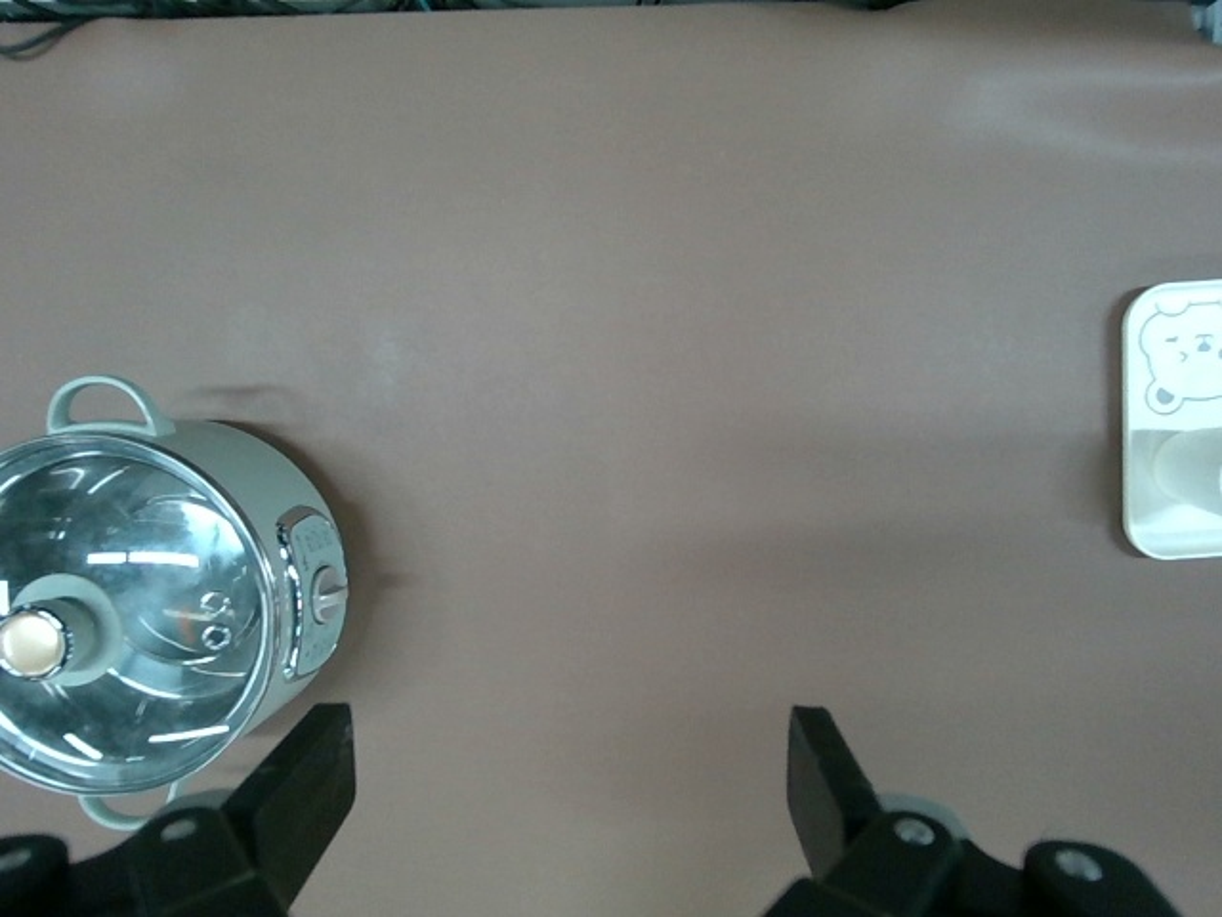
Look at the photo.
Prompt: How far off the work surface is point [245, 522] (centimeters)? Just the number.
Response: 13.4

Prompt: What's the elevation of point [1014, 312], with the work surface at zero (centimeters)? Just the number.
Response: 0.0

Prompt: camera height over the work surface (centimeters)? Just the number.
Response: 60.0

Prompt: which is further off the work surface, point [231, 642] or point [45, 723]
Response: point [45, 723]

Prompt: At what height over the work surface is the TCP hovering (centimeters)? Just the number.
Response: 44.2

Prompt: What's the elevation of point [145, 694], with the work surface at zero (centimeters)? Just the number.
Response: 6.8

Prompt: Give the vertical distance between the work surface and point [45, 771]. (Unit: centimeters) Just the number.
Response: 12.9

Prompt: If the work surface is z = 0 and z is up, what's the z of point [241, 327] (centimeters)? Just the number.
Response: 0.0

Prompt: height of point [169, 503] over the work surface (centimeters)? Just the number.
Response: 6.4

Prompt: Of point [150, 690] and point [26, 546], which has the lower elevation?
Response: point [150, 690]

